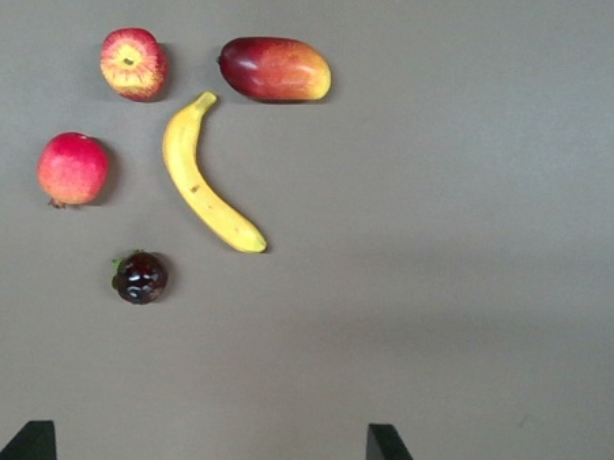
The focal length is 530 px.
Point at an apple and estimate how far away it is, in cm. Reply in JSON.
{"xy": [132, 55], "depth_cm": 54.6}
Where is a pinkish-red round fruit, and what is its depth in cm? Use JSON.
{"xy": [74, 163], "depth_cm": 56.2}
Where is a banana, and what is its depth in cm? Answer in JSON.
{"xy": [229, 225], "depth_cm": 59.6}
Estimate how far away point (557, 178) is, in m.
0.61
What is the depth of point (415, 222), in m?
0.62
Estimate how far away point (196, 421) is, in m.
0.67
